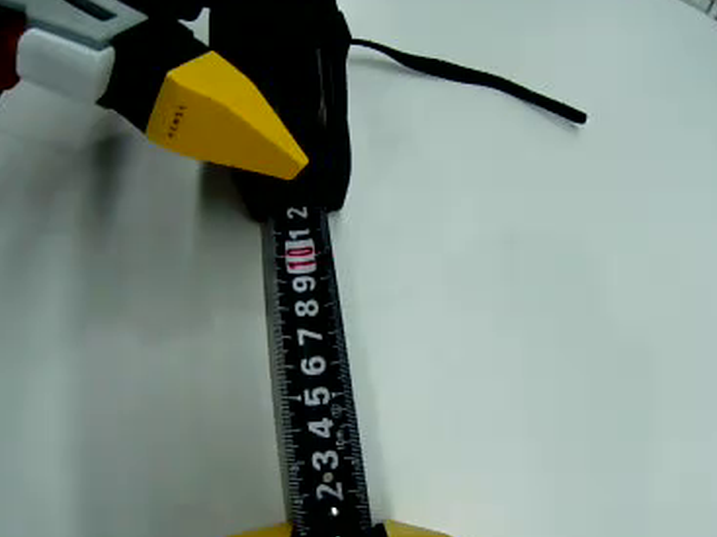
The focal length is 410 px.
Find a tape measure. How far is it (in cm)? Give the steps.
Location: (317, 414)
Opposite edges: (275, 388), (348, 378)
Apparent size = √((348 - 275)² + (388 - 378)²) = 74 px
Real size ≈ 2.3 cm
Distance = focal length × real size / apparent size = 410 × 2.3 / 74 = 12.7 cm
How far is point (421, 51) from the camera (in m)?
0.206
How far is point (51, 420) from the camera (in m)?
0.135
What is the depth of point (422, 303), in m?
0.150
